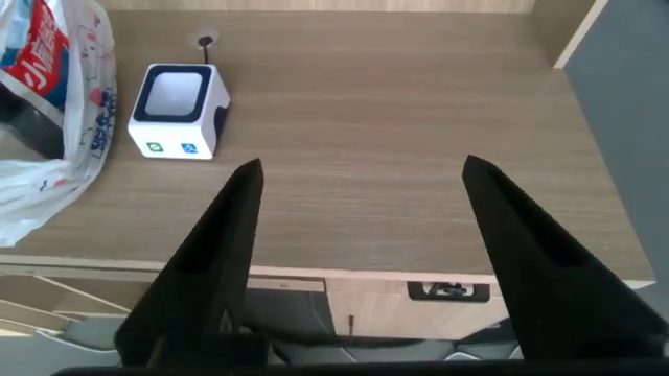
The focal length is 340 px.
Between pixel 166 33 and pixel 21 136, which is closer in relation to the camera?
pixel 21 136

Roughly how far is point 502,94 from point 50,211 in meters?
0.629

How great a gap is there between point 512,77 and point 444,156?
8.17 inches

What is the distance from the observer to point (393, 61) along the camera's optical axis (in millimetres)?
556

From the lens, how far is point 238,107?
49.9cm

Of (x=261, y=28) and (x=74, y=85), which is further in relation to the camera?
(x=261, y=28)

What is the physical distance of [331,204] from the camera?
16.43 inches

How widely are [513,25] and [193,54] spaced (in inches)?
22.16

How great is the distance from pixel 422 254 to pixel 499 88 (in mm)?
312

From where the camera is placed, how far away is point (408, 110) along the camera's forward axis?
0.499 m

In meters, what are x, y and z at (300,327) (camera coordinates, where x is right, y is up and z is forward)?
(-0.092, -0.403, 0.977)

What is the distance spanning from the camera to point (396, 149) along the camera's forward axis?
1.513 ft

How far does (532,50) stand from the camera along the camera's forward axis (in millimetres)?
576

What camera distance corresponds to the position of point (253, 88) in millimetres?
521

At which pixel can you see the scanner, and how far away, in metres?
(172, 110), 0.416 metres

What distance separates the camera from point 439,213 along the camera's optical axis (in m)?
0.414

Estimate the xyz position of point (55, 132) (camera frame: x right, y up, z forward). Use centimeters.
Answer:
(-33.3, 6.6, 40.9)
